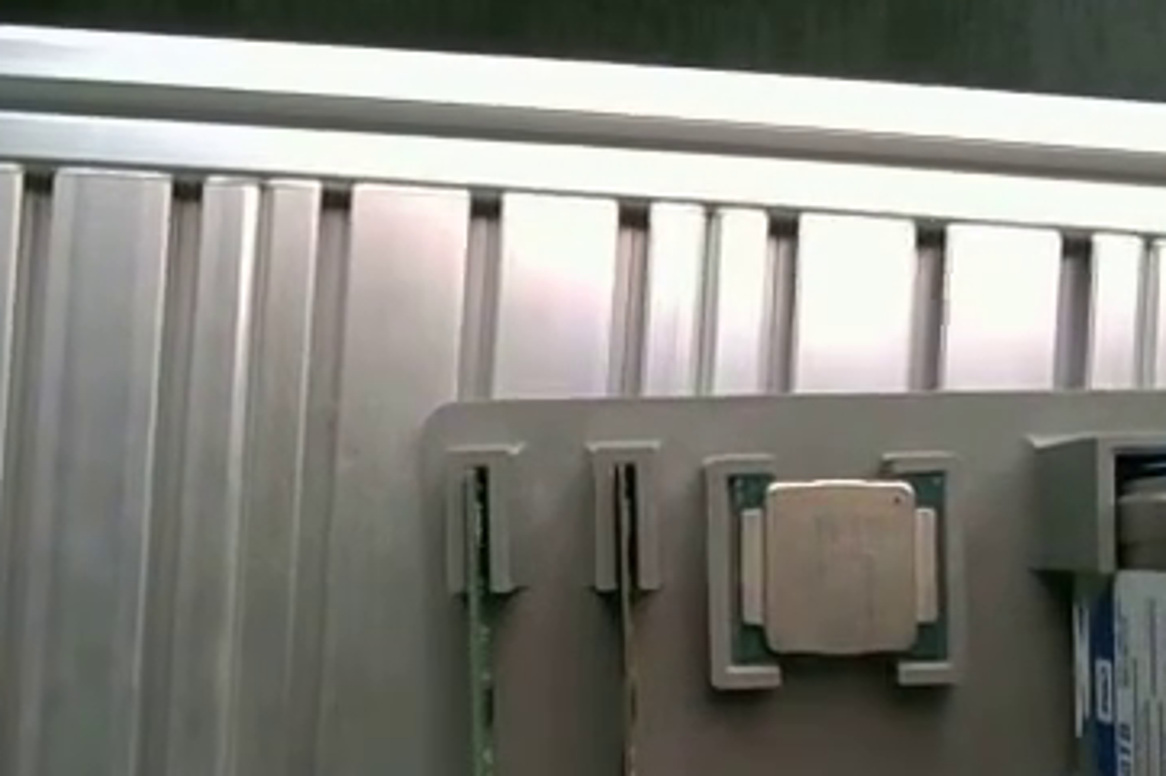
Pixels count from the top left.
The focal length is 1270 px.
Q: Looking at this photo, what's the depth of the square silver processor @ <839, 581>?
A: 316 millimetres
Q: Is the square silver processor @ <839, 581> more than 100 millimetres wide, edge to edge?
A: no
